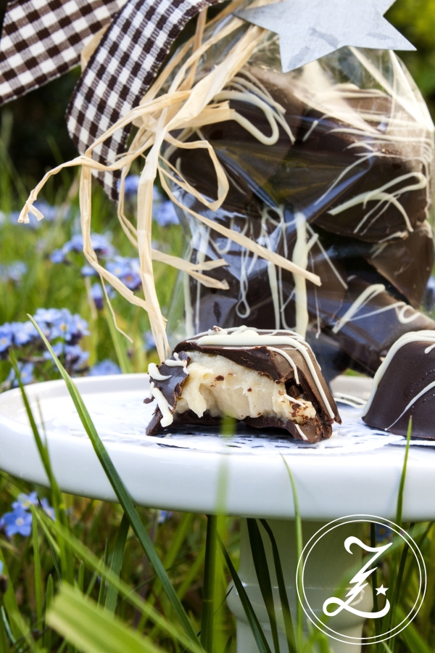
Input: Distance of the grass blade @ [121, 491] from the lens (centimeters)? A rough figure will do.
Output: 20 cm
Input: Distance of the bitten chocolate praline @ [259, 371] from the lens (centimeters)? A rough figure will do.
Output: 23 cm
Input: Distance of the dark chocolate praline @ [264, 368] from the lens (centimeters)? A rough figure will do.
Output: 23 cm
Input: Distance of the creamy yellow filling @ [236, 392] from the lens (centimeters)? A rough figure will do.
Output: 23 cm
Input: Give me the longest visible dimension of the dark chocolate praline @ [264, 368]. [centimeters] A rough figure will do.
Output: 4 cm
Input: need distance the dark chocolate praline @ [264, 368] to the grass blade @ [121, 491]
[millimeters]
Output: 45 mm
